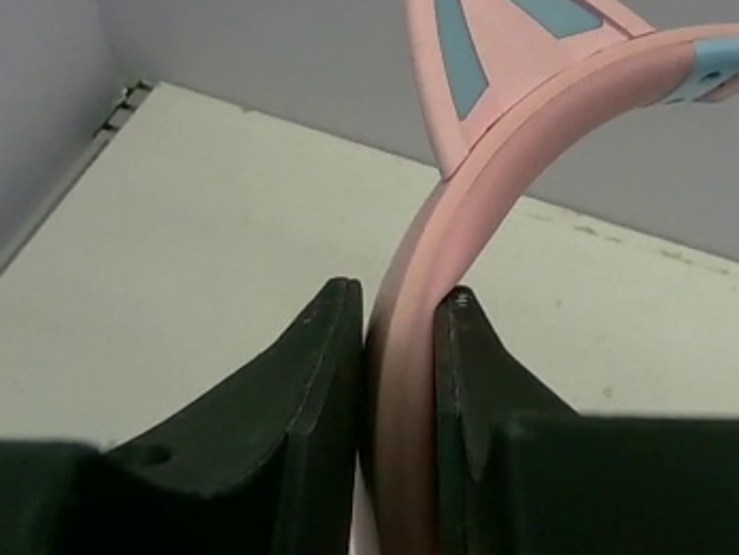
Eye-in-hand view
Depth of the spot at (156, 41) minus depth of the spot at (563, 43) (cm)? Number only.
61.3
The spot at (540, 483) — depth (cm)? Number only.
3.3
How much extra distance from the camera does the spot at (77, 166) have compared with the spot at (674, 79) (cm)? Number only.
60.5
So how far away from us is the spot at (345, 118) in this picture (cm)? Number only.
73.8
